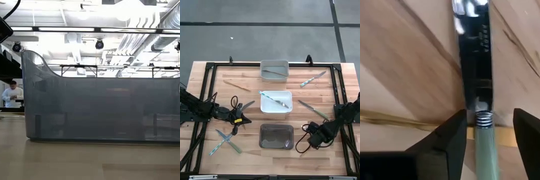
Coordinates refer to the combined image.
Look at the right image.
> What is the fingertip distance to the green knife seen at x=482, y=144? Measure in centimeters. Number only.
2.2
